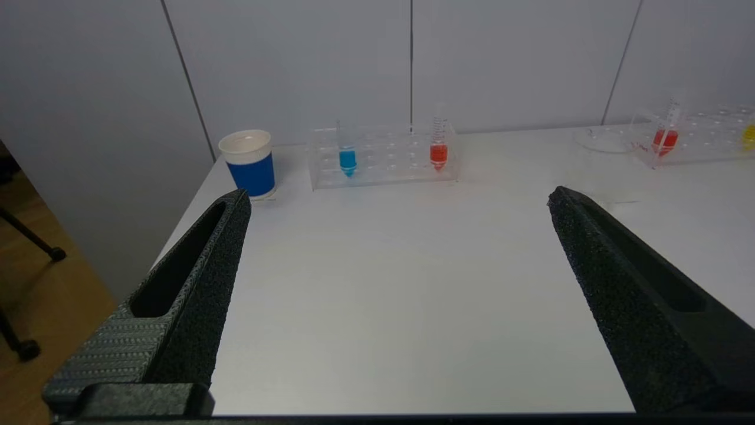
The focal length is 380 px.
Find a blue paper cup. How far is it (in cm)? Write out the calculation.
Pixel: (245, 145)
Endpoints: (228, 167), (272, 163)
Size in the image = √((272 − 228)² + (167 − 163)²) = 44 px
Physical size ≈ 6.5 cm
Depth = focal length × physical size / size in the image = 380 × 6.5 / 44 = 56.1 cm
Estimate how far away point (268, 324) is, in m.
0.401
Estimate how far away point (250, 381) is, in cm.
35.3
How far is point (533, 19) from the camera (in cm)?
64.1
